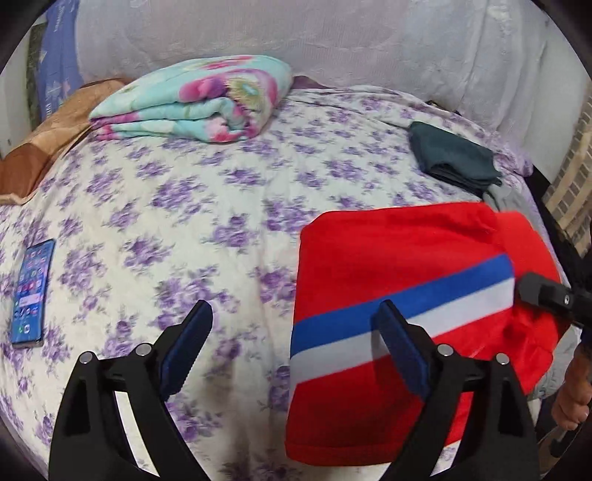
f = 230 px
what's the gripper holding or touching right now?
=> a piece of red fabric
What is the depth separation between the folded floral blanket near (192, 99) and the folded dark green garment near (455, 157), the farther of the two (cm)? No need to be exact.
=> 10 cm.
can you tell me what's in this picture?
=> a bed with a purple floral sheet holds a folded floral blanket, a phone and some folded fabric, while black grippers reach toward a red cloth with blue and white stripes.
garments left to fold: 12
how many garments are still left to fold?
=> 12 garments
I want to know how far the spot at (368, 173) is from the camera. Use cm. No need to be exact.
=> 39 cm.
